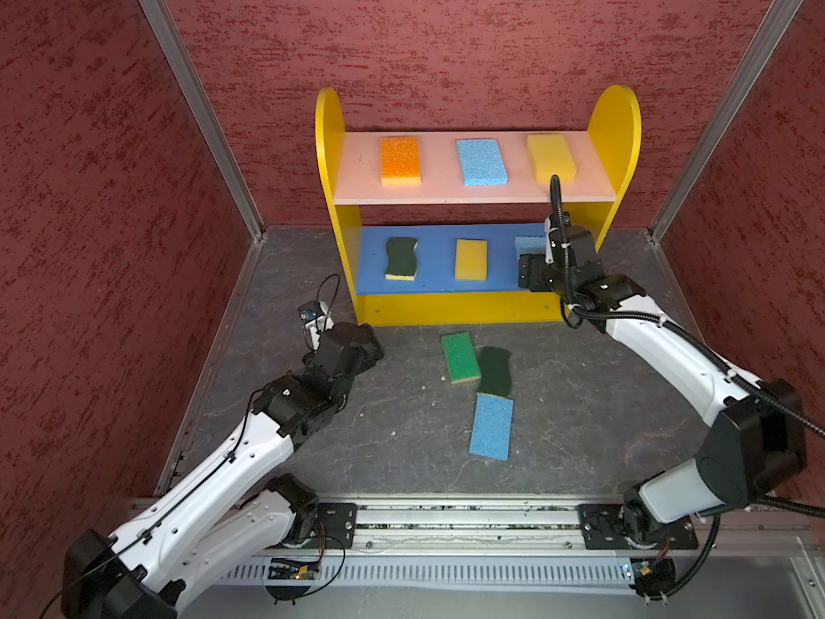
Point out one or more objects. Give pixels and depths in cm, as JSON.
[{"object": "orange sponge", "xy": [401, 163], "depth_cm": 74.6}, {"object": "perforated metal vent strip", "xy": [617, 571], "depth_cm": 71.9}]
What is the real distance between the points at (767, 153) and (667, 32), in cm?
32.1
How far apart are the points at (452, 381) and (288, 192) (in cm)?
70.0
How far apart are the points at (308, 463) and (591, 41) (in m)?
1.023
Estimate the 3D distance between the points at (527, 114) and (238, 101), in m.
0.671
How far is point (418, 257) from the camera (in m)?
0.982
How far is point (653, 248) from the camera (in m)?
1.244
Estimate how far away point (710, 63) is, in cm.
89.3
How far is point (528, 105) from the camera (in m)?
0.956
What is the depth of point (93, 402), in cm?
68.8
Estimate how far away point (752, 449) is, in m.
0.428
